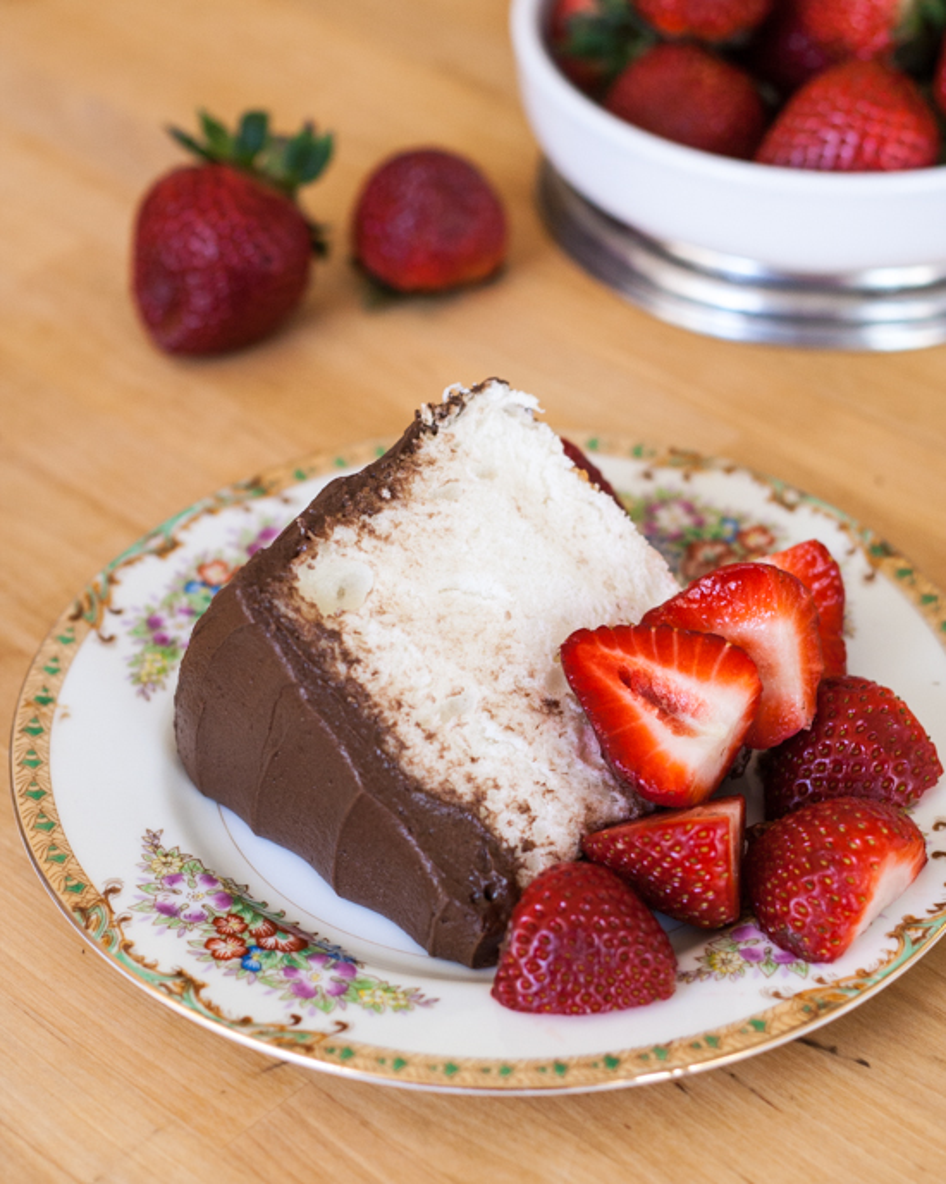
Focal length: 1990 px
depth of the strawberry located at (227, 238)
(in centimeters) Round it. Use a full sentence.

The distance between the lens and the strawberry located at (227, 238) is 46 centimeters.

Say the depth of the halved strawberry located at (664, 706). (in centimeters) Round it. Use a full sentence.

Seen from the camera, the halved strawberry located at (664, 706) lies at a depth of 32 centimeters.

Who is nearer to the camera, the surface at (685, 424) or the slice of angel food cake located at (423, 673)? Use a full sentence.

Between the surface at (685, 424) and the slice of angel food cake located at (423, 673), the one that comes first in depth is the slice of angel food cake located at (423, 673).

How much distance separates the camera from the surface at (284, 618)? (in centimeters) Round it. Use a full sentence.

From the viewpoint of this photo, the surface at (284, 618) is 33 centimeters away.

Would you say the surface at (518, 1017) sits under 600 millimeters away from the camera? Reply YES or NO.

YES

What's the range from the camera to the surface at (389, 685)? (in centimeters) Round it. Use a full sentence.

In this image, the depth of the surface at (389, 685) is roughly 33 centimeters.

